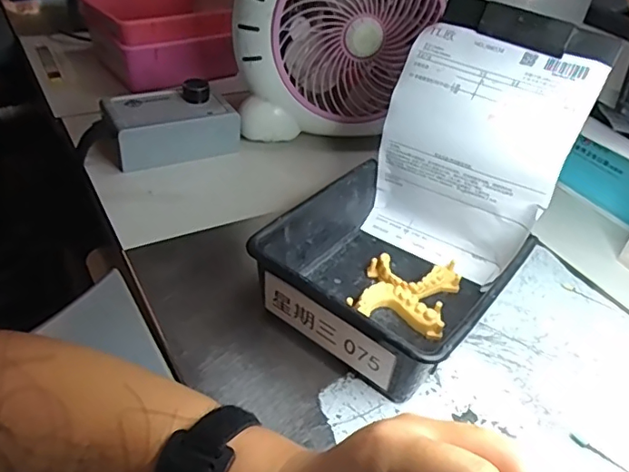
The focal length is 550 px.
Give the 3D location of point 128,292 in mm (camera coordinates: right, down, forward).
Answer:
(-160, 49, 471)

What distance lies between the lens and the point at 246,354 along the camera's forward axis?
0.402 metres

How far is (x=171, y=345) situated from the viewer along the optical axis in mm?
413

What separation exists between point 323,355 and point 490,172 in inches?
7.78

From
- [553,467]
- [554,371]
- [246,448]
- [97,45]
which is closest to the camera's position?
[246,448]

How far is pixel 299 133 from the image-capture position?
65.3 cm

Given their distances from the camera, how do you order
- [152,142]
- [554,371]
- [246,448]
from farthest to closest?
[152,142]
[554,371]
[246,448]

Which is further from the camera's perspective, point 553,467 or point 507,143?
point 507,143

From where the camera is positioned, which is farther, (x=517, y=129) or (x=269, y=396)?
(x=517, y=129)

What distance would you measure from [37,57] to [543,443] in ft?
2.694

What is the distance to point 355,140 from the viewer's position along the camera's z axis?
66.5cm

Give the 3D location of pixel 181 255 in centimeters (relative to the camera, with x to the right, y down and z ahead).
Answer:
(-11.9, 1.7, 48.8)

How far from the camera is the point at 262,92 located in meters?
0.605

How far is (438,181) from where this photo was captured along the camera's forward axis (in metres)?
0.474

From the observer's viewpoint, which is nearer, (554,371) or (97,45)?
(554,371)

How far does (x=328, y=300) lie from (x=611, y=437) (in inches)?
8.61

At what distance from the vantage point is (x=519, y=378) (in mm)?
410

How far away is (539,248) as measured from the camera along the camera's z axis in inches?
21.17

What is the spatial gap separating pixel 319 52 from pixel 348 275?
10.57 inches

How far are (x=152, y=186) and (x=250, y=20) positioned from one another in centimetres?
20.1

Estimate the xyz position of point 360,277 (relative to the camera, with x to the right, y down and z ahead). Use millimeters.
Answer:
(40, 36, 472)

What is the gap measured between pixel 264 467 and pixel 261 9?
1.483 ft

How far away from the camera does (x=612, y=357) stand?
0.436 m
